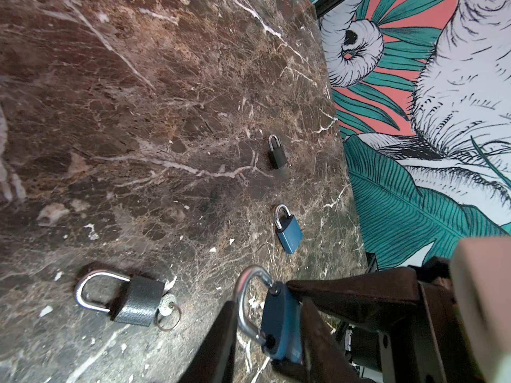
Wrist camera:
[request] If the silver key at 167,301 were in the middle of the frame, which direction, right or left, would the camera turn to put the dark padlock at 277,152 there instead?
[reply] right
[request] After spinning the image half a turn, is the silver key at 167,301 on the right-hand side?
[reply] yes
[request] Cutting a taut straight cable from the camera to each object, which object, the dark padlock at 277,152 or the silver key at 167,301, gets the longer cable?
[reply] the dark padlock
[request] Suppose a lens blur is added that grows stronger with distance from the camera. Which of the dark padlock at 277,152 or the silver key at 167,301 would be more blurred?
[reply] the dark padlock
